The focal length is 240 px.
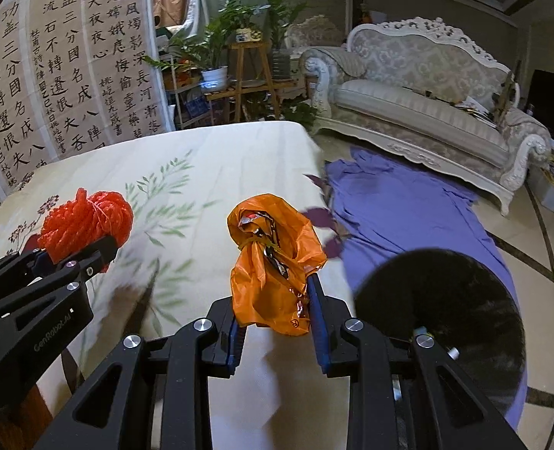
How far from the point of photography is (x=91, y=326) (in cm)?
13.8

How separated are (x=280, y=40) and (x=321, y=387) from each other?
5.158ft

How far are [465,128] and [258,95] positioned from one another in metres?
1.315

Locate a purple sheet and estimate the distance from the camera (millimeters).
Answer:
[414, 209], 1112 millimeters

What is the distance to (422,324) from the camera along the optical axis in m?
0.323

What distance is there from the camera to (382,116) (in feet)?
4.275

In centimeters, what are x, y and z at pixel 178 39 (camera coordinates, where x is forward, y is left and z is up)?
(95.0, 56.4, 104.8)

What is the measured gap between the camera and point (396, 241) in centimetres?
96.7

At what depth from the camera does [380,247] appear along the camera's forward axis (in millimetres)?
953

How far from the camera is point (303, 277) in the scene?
108mm

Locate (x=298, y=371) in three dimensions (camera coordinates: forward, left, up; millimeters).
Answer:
(125, -13, -90)

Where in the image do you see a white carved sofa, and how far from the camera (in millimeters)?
(419, 110), 1133 millimeters

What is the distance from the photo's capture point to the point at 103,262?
0.116 m

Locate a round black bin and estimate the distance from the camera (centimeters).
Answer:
(444,312), 29.2 centimeters

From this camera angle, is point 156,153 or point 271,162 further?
point 156,153

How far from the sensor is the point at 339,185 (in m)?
1.267

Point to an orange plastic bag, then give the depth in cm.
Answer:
(275, 258), 10.6 cm

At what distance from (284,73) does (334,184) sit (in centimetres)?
75.6

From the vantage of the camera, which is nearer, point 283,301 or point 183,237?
point 283,301

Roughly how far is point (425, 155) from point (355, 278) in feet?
3.373

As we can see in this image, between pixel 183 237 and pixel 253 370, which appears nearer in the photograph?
pixel 253 370
